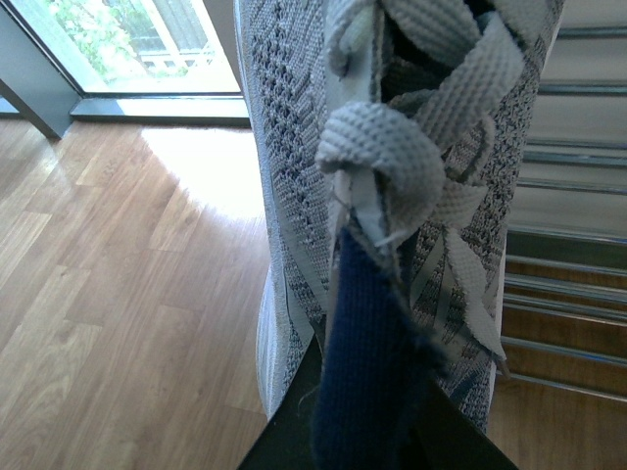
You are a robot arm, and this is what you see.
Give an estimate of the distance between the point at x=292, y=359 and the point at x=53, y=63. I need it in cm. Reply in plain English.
Going straight from the point at x=292, y=359 to the point at x=53, y=63 covers 125.2 cm.

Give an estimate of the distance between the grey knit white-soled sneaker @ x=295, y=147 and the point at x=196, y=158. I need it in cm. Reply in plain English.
Going straight from the grey knit white-soled sneaker @ x=295, y=147 to the point at x=196, y=158 covers 104.3 cm.

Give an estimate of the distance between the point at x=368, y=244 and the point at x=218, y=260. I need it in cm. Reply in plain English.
Going straight from the point at x=368, y=244 to the point at x=218, y=260 covers 82.5 cm.

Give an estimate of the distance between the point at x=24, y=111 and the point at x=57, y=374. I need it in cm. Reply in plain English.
Going straight from the point at x=24, y=111 to the point at x=57, y=374 covers 70.6 cm.

